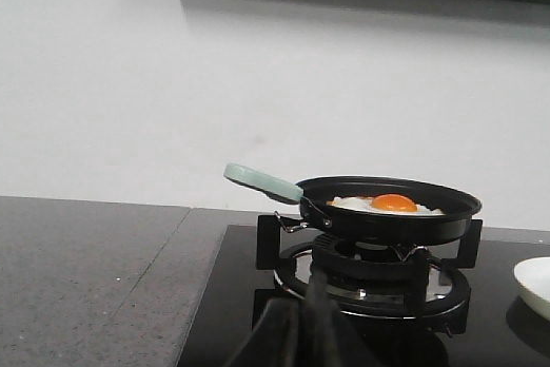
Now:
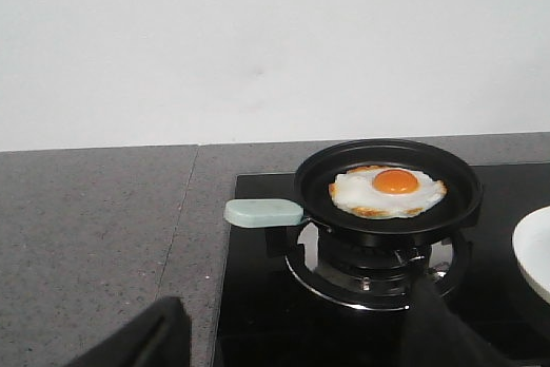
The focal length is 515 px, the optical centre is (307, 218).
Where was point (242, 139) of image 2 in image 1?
[235, 207]
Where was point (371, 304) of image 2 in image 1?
[367, 308]
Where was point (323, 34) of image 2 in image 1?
[324, 112]
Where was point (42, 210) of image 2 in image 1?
[19, 232]
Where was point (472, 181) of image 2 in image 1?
[472, 204]
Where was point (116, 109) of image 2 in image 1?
[115, 163]
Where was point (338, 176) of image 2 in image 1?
[336, 198]
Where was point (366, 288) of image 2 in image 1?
[362, 297]
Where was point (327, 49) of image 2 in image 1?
[326, 126]
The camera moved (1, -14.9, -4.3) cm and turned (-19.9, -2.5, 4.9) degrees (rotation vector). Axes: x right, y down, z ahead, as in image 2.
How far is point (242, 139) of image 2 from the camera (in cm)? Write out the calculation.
Match in image 1: (235, 207)
Lens distortion: small
With the camera's turn undone = (235, 207) rotated by (19.9, 2.5, -4.9) degrees = (245, 26)
Disparity in y = 26 − 139 = -113 px
Pixels from centre = 26 − 218 = -192 px
Depth = (focal length × move down − pixels from centre × move ahead) ÷ disparity = (515 × (-14.9) − (-192) × (-4.3)) ÷ (-113) = (-7673.5 − 825.6) ÷ (-113) = -8499.1 ÷ (-113) = 75.2 cm
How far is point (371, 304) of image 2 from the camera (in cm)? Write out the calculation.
Match in image 1: (367, 308)
Lens distortion: small
With the camera's turn undone = (367, 308) rotated by (19.9, 2.5, -4.9) degrees = (390, 121)
Disparity in y = 121 − 304 = -183 px
Pixels from centre = 121 − 218 = -97 px
Depth = (focal length × move down − pixels from centre × move ahead) ÷ disparity = (515 × (-14.9) − (-97) × (-4.3)) ÷ (-183) = (-7673.5 − 417.1) ÷ (-183) = -8090.6 ÷ (-183) = 44.2 cm
